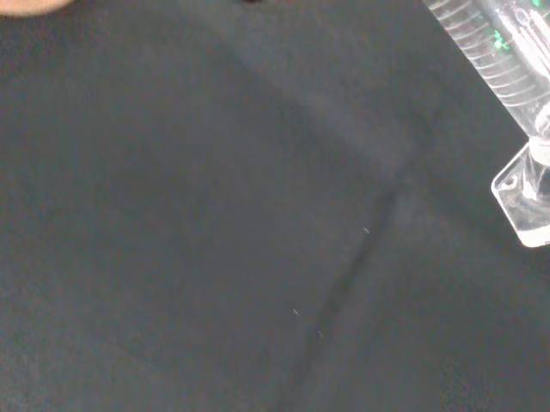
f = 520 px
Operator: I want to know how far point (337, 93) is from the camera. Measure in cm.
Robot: 29
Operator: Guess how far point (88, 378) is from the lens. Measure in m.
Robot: 0.23
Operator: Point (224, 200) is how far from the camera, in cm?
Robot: 26
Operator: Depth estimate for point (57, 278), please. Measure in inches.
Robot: 9
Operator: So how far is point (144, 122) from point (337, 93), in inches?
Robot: 4
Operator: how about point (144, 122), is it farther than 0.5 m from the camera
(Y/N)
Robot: N
